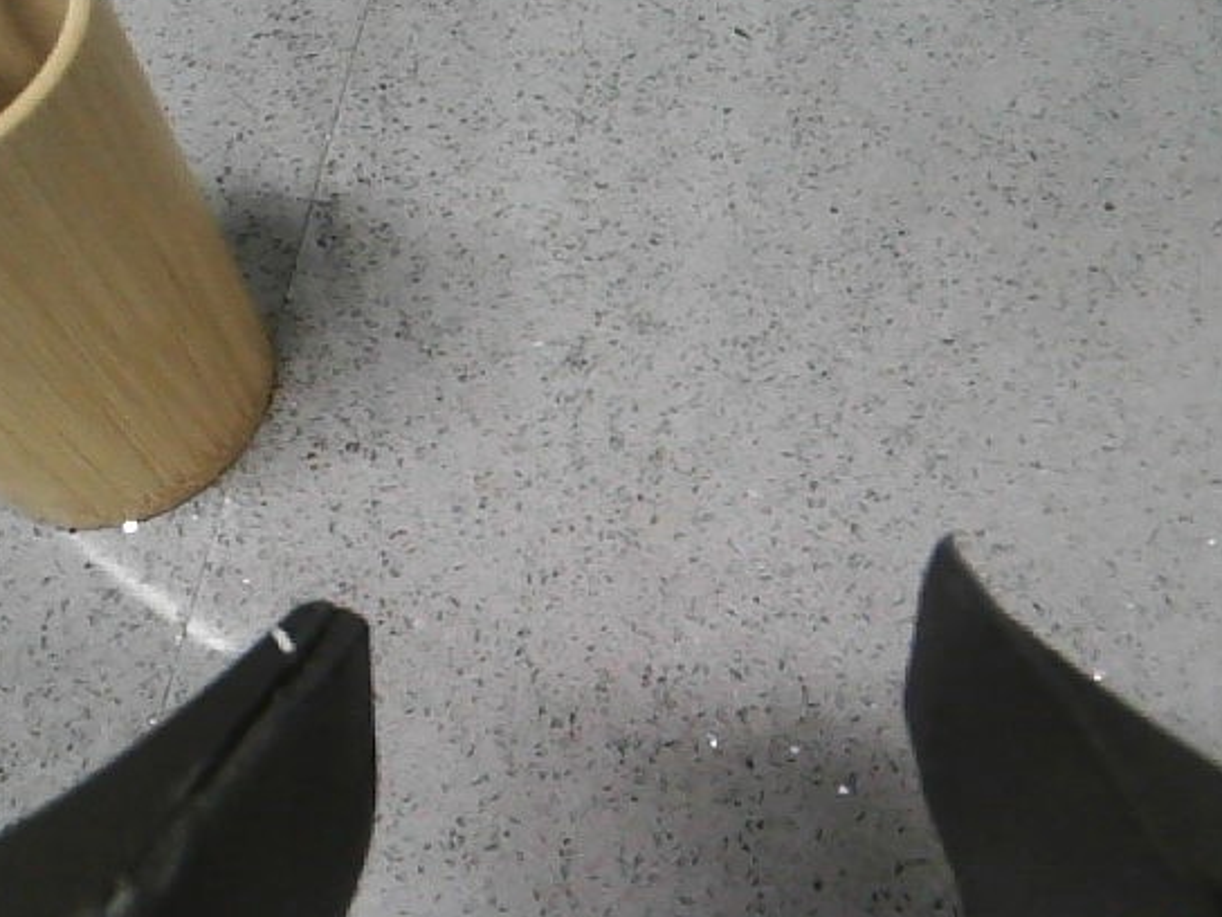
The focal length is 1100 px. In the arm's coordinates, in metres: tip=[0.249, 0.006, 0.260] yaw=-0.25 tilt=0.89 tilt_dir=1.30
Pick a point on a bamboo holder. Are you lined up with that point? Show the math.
Bamboo holder: at (59, 261)
Spot straight below the gripper: (632, 861)
Offset right in the picture: about -0.101 m
Offset up in the picture: about 0.087 m
Picture right, in the arm's axes = (cos(yaw), sin(yaw)) = (cos(-0.25), sin(-0.25)) = (0.969, -0.247)
Picture up, in the arm's axes = (-sin(yaw), cos(yaw)) = (0.247, 0.969)
Move = offset right * picture right + offset up * picture up = -0.101 * (0.969, -0.247) + 0.087 * (0.247, 0.969) = (-0.076, 0.109) m
New position = tip + move = (0.249, 0.006) + (-0.076, 0.109) = (0.173, 0.115) m
Length of the move = sqrt((-0.076)^2 + 0.109^2) = 0.133 m
Lined up (within 0.02 m)? 0.133 >= 0.02, so no
